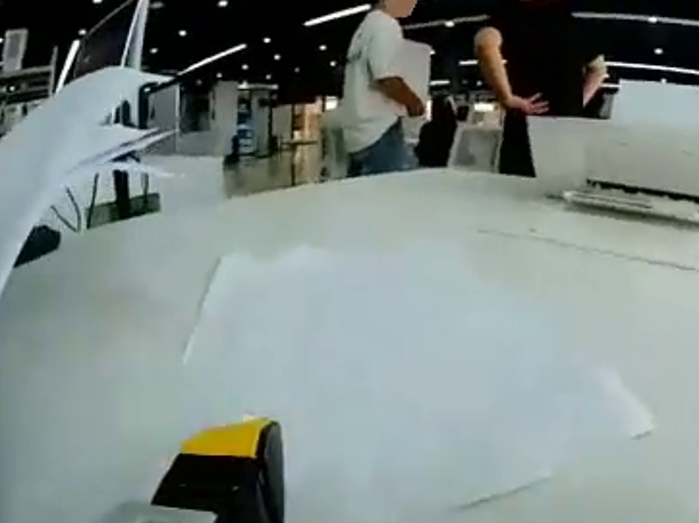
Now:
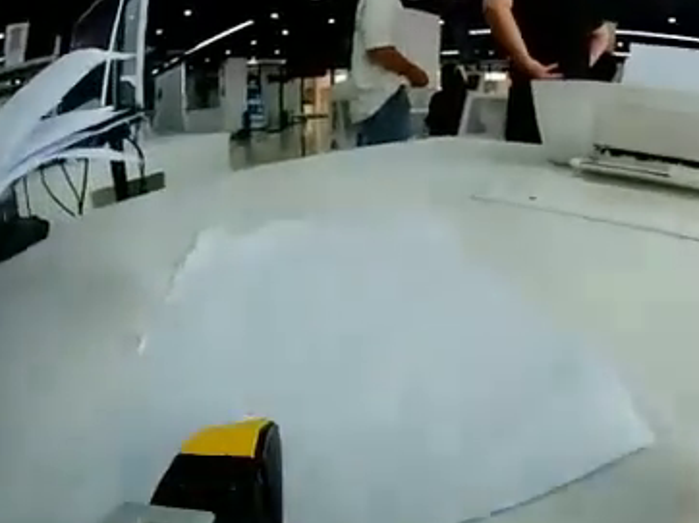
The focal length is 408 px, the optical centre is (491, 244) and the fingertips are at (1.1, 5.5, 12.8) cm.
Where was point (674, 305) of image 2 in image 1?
[668, 323]
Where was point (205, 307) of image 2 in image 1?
[231, 324]
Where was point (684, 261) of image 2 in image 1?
[673, 286]
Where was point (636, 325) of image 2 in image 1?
[629, 343]
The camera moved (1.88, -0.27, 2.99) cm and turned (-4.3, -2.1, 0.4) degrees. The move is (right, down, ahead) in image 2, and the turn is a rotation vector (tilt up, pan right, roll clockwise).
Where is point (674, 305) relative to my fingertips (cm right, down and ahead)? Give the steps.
Same point in image 1: (668, 323)
Lens distortion: too large to triangulate
Depth by eye ≈ 21.3 cm
Right of the camera ≈ 10.4 cm
Down from the camera ≈ 3.5 cm
From the fingertips = (right, down, depth) − fingertips = (10.4, 3.5, 21.3) − (1.1, 5.5, 12.8) = (9.3, -2.0, 8.5) cm
Would the fingertips close on that exact spot? no
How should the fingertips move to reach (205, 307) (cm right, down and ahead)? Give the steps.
Same point in image 1: (231, 324)
Lens distortion: too large to triangulate
Depth by eye ≈ 18.3 cm
Right of the camera ≈ -15.8 cm
Down from the camera ≈ 3.5 cm
From the fingertips = (right, down, depth) − fingertips = (-15.8, 3.5, 18.3) − (1.1, 5.5, 12.8) = (-16.9, -2.0, 5.5) cm
Would the fingertips close on that exact spot? no
